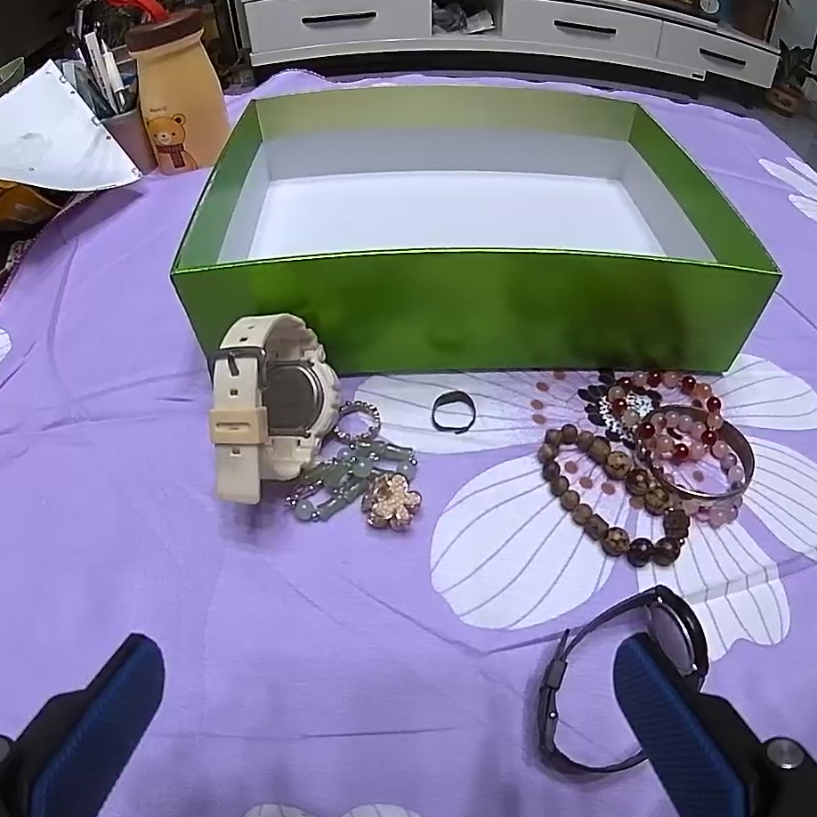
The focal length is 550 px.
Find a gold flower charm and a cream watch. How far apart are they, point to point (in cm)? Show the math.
Gold flower charm: at (388, 505), depth ≈ 21.6 cm
Cream watch: at (289, 428), depth ≈ 23.2 cm
Offset in the image plane ≈ 5.3 cm
Depth offset = 23.2 − 21.6 = 1.6 cm
Distance = √(offset in the image plane² + depth offset²) = √(5.3² + 1.6²) = 5.5 cm
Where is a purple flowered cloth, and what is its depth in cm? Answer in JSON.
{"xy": [339, 810], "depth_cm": 16.9}
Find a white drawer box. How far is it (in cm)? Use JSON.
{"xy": [343, 14], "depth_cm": 127.5}
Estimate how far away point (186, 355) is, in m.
0.276
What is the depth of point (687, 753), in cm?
7.4
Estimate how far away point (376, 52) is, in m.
1.414
